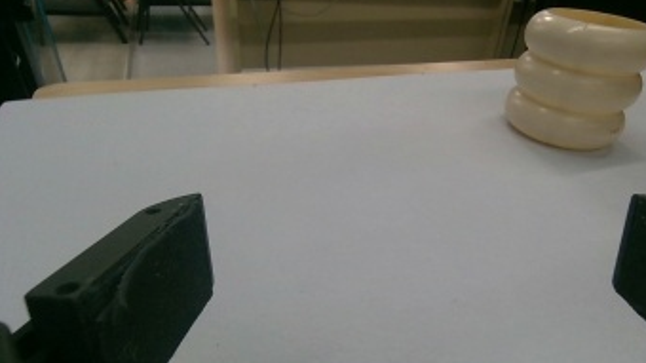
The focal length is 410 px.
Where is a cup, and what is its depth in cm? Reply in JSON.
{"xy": [582, 78], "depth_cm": 32.1}
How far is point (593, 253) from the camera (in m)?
0.240
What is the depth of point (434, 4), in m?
1.672
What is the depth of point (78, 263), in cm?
6.3
